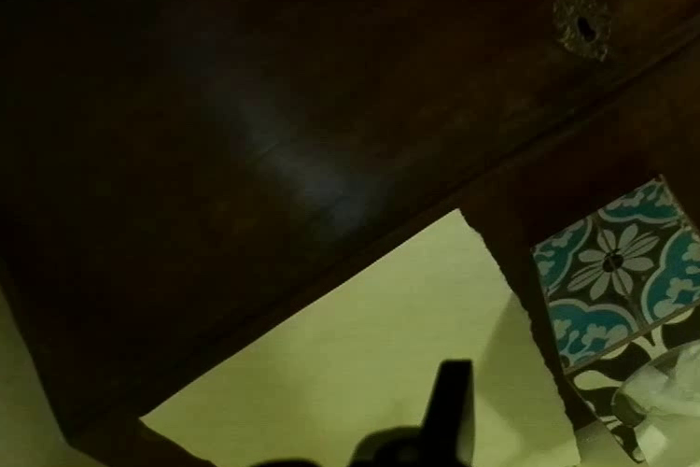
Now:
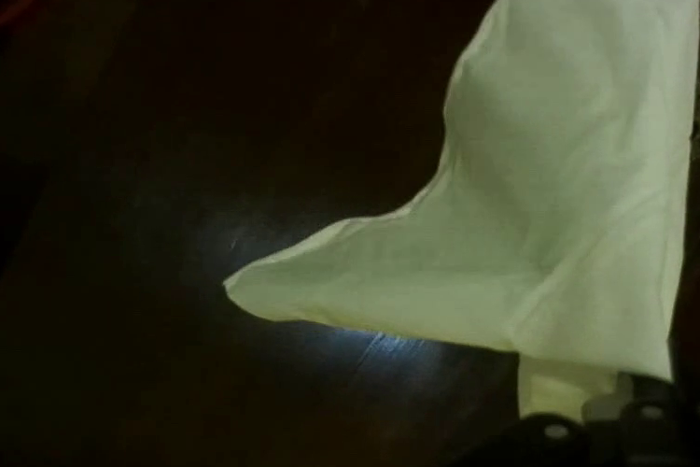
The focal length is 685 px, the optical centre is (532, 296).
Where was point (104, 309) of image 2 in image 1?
[109, 20]
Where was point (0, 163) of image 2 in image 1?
out of view
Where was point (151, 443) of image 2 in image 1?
[108, 138]
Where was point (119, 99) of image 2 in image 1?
out of view
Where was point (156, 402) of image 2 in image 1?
[125, 106]
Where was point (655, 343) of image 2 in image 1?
moved
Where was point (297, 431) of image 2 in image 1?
[232, 162]
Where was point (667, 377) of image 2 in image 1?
on the gripper
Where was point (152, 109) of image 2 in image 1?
out of view
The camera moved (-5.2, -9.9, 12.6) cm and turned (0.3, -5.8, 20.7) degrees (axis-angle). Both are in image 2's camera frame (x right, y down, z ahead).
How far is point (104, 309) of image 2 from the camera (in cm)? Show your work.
In image 1: (109, 20)
Lens distortion: small
Without the rotation = (109, 20) rotated by (-0.3, 5.8, -20.7) degrees = (135, 185)
Parallax in y = 185 − 309 = -124 px
Pixels from centre = 185 − 296 = -111 px
Depth = (focal length × move down − pixels from centre × move ahead) / parallax = (685 × (-9.9) − (-111) × 12.6) / (-124) = (-6781.5 − (-1398.6)) / (-124) = -5382.9 / (-124) = 43.4 cm
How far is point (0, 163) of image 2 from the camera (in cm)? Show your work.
In image 1: out of view, so can't triangulate
Depth by eye ≈ 53.0 cm
